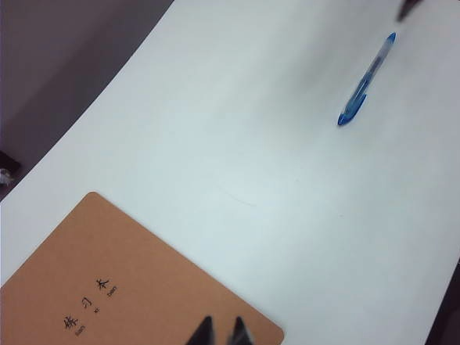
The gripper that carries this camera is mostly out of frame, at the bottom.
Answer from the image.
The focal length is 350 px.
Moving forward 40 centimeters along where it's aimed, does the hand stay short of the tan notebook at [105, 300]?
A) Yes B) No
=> B
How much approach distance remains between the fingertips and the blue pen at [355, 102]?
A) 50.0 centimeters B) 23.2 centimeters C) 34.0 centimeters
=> C
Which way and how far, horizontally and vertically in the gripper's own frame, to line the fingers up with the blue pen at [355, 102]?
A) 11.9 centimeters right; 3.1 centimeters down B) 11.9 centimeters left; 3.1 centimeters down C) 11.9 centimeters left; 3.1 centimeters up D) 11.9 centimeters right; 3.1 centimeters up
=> A
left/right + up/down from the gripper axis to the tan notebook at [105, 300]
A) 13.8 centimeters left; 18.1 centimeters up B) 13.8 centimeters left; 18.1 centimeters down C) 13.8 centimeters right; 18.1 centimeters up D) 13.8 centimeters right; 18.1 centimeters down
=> B
